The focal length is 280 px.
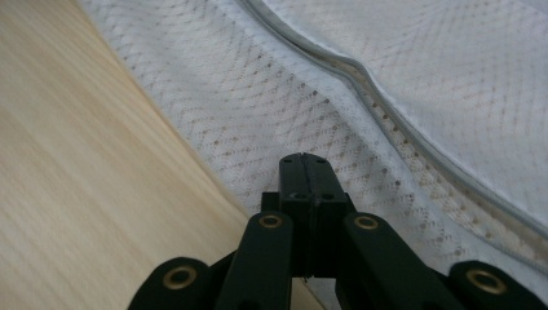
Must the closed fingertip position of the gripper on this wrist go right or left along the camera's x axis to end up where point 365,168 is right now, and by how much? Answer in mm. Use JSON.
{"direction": "right", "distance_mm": 24}

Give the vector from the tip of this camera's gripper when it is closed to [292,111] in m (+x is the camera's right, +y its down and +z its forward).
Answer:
(-0.001, -0.025, 0.008)

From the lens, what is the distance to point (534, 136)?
13.6 cm

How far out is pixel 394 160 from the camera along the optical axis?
0.339 ft

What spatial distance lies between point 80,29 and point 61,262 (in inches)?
4.22

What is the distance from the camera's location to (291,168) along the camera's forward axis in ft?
0.30

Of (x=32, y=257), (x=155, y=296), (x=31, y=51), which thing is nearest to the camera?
(x=155, y=296)

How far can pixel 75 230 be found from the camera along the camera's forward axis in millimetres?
103

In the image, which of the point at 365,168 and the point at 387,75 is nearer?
the point at 365,168

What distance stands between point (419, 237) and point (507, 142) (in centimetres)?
8.8

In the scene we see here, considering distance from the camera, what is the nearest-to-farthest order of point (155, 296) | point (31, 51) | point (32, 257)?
point (155, 296), point (32, 257), point (31, 51)

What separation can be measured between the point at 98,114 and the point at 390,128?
0.434 feet

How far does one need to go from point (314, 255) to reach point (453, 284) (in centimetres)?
3.2

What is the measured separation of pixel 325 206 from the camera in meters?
0.07

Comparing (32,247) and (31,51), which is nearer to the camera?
(32,247)

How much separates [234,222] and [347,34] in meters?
0.11

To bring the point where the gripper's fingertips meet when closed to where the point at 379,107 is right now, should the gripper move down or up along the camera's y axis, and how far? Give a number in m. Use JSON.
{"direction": "up", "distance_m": 0.030}

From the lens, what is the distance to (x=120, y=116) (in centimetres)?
12.1

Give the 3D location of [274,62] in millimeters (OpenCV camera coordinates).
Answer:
(1, -45, 136)

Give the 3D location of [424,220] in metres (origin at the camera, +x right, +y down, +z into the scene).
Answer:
(0.048, 0.021, 0.089)

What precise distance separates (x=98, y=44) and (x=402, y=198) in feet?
0.48

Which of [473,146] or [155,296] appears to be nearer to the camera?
[155,296]

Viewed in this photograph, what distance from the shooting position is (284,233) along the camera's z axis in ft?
0.21

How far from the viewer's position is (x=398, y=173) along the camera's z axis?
0.10m

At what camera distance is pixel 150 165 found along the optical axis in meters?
0.11

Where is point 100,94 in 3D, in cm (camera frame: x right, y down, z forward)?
(-7.7, -2.7, 12.3)

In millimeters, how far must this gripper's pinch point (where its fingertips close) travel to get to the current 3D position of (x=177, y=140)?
51
